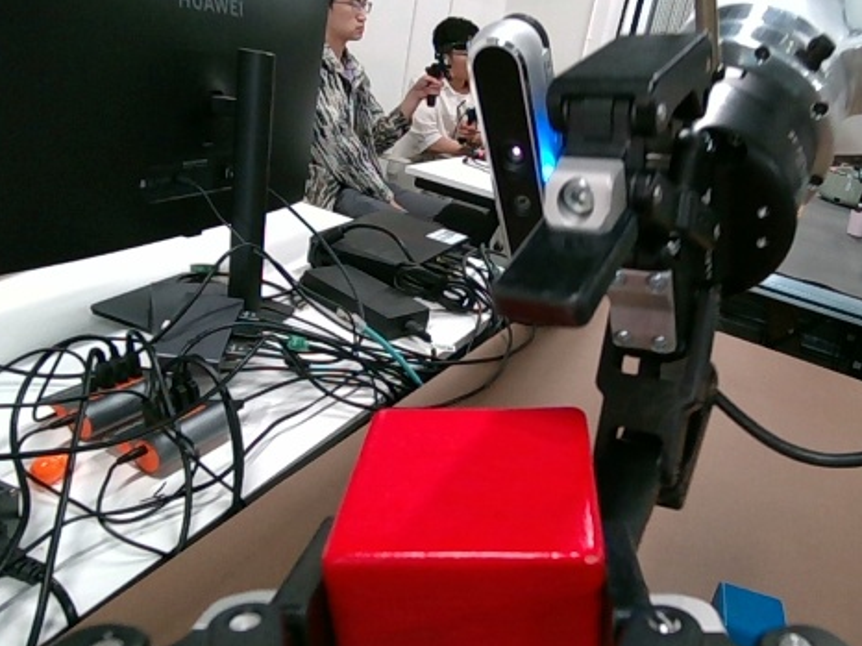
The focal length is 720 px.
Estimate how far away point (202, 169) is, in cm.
85.0
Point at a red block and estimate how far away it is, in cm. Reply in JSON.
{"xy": [465, 569], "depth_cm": 11.9}
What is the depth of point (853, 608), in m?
0.635
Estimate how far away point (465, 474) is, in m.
0.138
